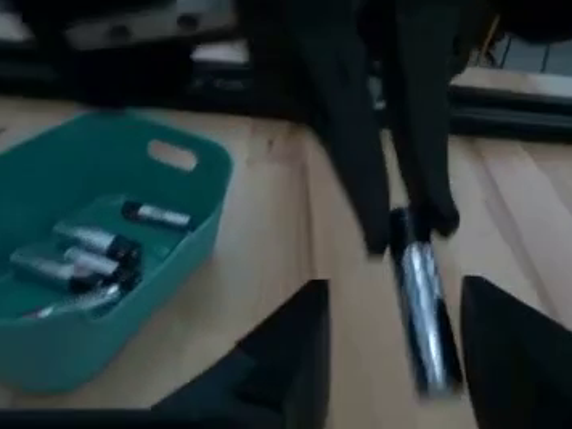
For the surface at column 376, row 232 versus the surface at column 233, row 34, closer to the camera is the surface at column 376, row 232.
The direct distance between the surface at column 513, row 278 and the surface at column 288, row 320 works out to 28 centimetres.
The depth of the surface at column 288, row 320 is 8 centimetres.
